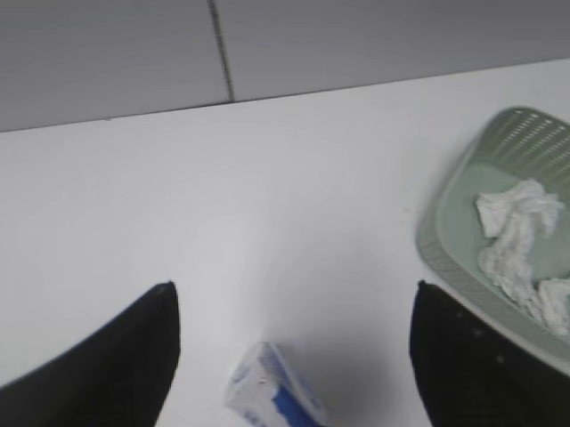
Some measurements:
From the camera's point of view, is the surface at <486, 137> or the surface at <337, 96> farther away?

the surface at <337, 96>

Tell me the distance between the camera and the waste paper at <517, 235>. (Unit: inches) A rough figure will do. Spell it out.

sixteen inches

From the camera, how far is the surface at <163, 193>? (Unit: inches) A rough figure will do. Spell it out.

sixteen inches

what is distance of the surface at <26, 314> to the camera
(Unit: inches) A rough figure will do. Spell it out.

fifteen inches

